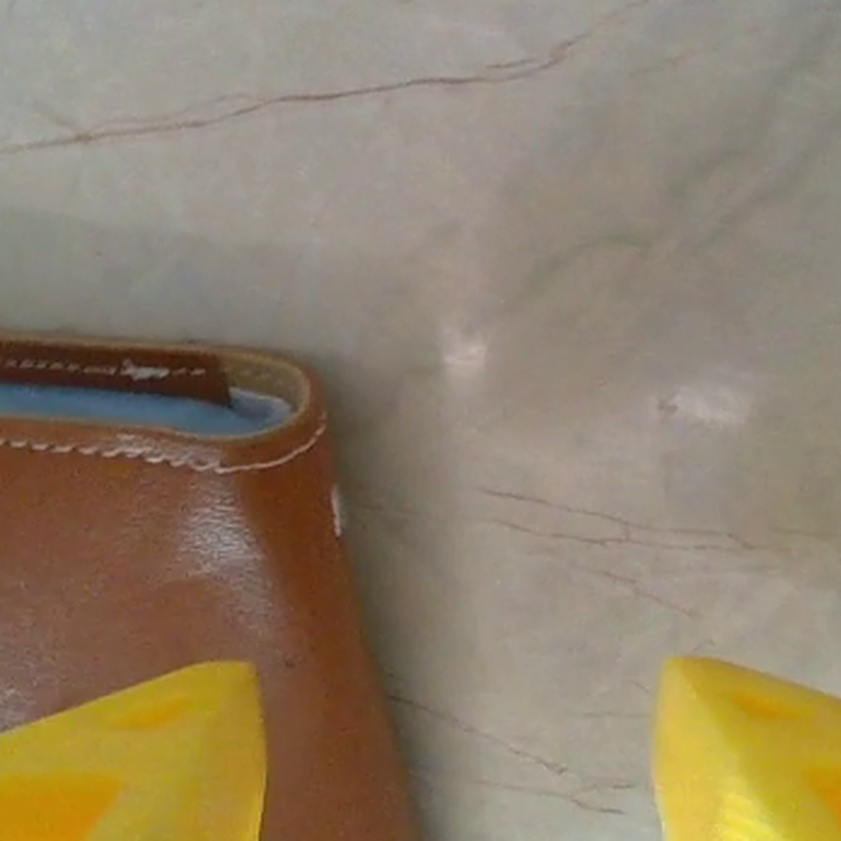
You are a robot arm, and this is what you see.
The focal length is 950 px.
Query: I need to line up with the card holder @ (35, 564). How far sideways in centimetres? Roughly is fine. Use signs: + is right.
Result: -5
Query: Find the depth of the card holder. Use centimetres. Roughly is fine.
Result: 12
